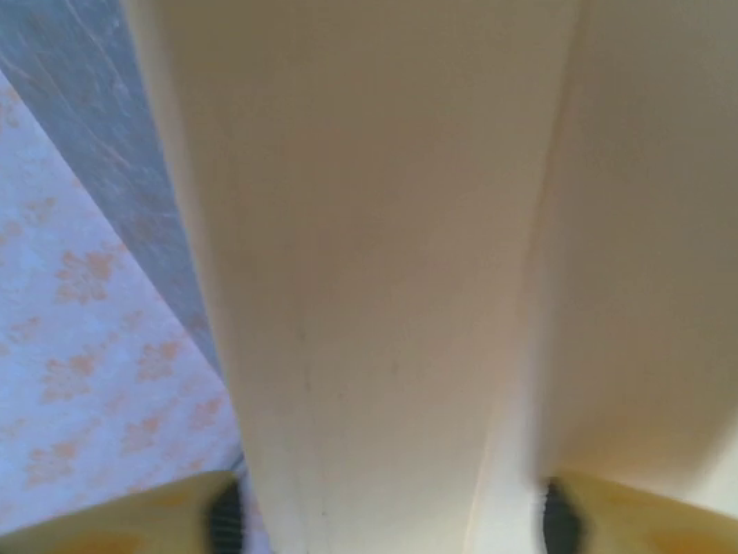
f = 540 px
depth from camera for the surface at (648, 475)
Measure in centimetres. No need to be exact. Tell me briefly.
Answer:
I'd say 10cm.
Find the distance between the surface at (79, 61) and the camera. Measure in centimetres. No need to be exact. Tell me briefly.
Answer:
It's about 24cm away.
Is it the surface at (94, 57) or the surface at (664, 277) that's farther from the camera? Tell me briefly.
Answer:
The surface at (94, 57) lies farther out.
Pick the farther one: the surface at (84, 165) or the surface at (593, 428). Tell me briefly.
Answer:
I think the surface at (84, 165).
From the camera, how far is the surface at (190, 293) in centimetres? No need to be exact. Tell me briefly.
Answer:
42cm from the camera.
